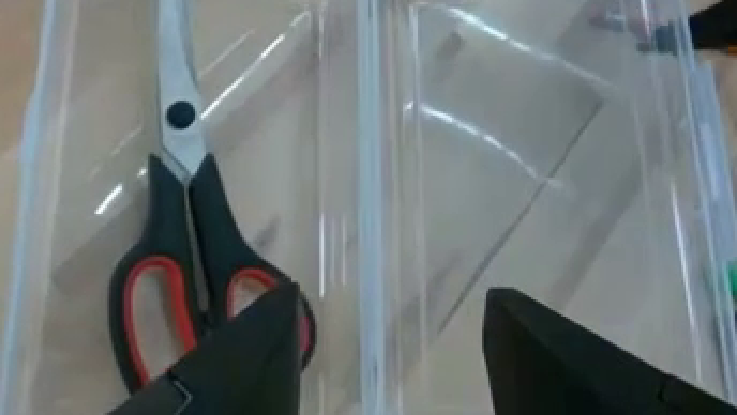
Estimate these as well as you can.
| sensor-to-spot at <725, 86> distance | 43 cm |
| the spot at <318, 358> distance to camera | 28 cm |
| spatial distance the spot at <468, 349> to the spot at <318, 358> | 7 cm |
| viewer distance to the spot at <480, 264> | 32 cm |
| the spot at <91, 371> depth value | 24 cm |
| the spot at <558, 137> ↔ the spot at <622, 208> distance | 5 cm |
